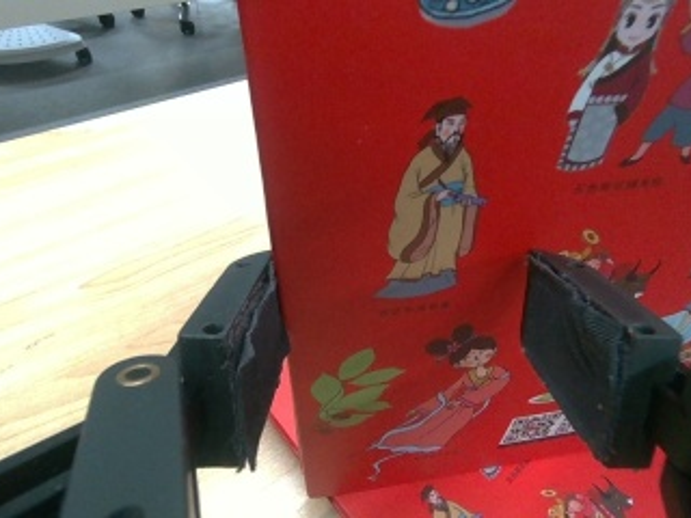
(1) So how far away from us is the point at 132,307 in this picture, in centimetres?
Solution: Somewhere near 26.6 cm.
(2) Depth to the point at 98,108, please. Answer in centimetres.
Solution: It's about 153.1 cm away.
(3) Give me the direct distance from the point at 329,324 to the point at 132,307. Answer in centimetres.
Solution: Looks like 20.0 cm.
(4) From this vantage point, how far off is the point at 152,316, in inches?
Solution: Approximately 10.3 in.
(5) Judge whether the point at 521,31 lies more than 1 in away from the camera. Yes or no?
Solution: Yes.
